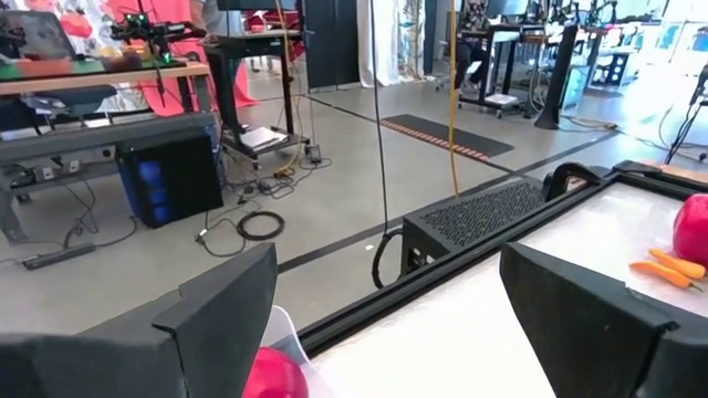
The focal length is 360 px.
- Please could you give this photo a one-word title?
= Workshop
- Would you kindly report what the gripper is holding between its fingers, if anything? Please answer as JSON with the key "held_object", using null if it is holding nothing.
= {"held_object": null}
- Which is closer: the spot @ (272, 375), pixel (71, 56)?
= spot @ (272, 375)
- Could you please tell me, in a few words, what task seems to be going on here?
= Sorting or picking up produce-like items
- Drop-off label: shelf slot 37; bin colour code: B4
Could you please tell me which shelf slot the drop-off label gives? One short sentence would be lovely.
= The drop-off label gives shelf slot 37.
